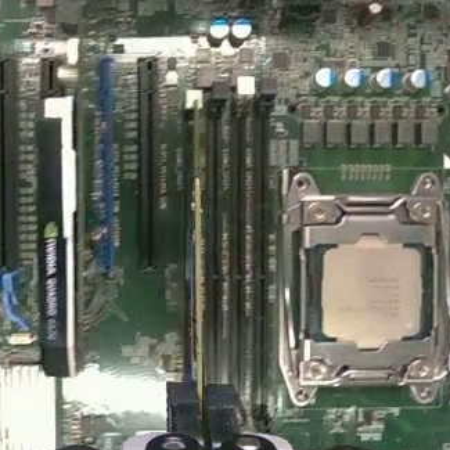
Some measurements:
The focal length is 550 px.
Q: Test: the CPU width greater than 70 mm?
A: nope
